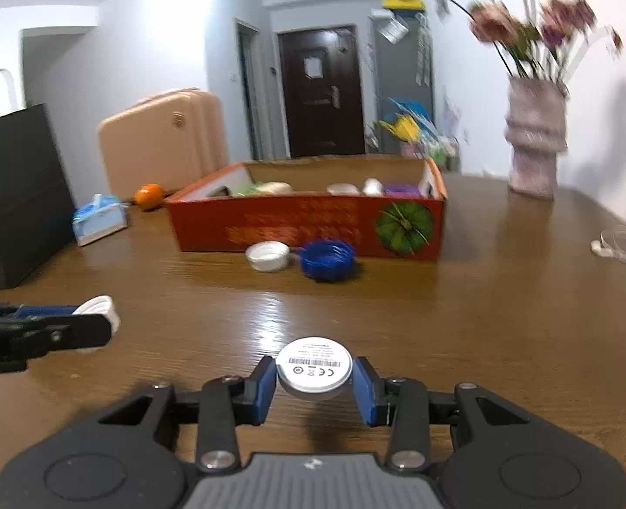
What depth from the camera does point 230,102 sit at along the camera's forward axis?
3041 millimetres

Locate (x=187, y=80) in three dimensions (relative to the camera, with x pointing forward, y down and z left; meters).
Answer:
(2.518, -1.625, 1.139)

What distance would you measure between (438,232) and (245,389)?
0.870 feet

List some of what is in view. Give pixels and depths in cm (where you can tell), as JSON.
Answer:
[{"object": "printed label", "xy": [315, 369], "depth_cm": 13.2}, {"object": "black bag", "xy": [13, 191]}]

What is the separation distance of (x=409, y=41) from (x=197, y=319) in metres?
3.165

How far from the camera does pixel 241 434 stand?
163mm

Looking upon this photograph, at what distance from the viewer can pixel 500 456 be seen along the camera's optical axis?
4.8cm

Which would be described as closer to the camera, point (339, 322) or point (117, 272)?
point (339, 322)

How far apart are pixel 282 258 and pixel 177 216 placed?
0.155 m

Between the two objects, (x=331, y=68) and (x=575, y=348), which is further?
(x=331, y=68)

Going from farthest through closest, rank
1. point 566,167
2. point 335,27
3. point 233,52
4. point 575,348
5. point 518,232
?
point 335,27, point 233,52, point 566,167, point 518,232, point 575,348

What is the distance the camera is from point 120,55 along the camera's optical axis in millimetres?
2434

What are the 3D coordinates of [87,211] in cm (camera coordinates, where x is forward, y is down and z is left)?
(51.1, -9.4, 43.2)

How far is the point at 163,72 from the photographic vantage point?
98.38 inches

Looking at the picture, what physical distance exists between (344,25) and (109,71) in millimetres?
3196

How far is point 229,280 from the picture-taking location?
32.7 centimetres

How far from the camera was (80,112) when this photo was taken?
9.052 ft

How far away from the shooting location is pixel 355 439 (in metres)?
0.155
